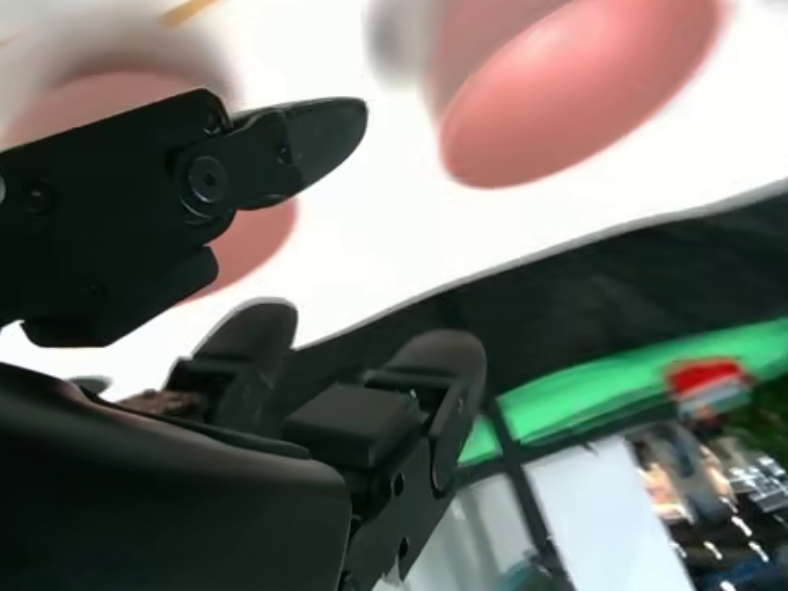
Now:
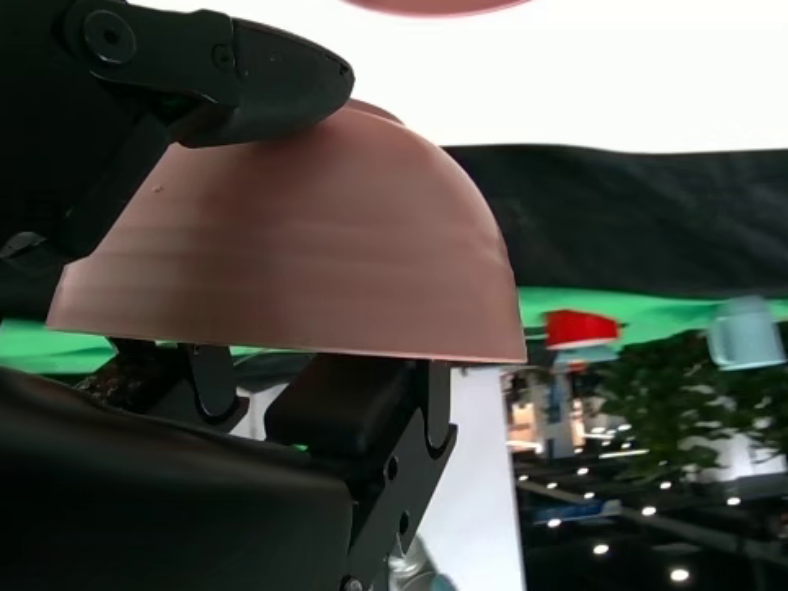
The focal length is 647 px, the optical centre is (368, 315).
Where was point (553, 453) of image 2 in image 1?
[700, 509]
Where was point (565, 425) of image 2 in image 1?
[700, 475]
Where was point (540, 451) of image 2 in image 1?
[685, 510]
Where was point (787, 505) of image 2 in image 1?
out of view
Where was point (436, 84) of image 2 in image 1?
[524, 205]
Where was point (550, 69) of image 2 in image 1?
[616, 164]
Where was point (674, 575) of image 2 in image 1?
out of view
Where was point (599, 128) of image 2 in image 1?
[667, 194]
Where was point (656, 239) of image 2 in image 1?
[745, 269]
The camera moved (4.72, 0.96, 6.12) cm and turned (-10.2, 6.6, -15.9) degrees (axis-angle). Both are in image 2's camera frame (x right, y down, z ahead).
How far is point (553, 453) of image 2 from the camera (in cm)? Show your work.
Same point in image 1: (700, 509)
Lens distortion: small
Without the rotation = (700, 509) rotated by (10.2, -6.6, 15.9) degrees = (555, 449)
Disparity in y = 449 - 453 = -4 px, too small to triangulate
Depth: about 590.7 cm
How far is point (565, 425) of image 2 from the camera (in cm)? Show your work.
Same point in image 1: (700, 475)
Lens distortion: small
Without the rotation = (700, 475) rotated by (10.2, -6.6, 15.9) degrees = (566, 421)
Disparity in y = 421 - 425 = -4 px, too small to triangulate
Depth: about 592.3 cm
